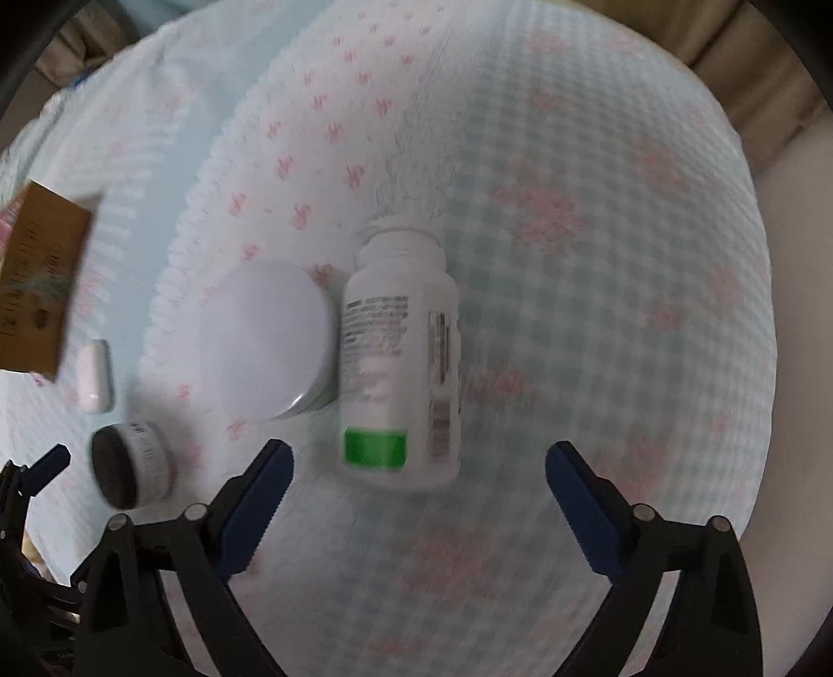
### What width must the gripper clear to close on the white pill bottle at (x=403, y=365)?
Roughly 0.047 metres

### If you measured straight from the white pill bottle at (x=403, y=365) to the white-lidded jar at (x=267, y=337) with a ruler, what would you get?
Roughly 0.057 metres

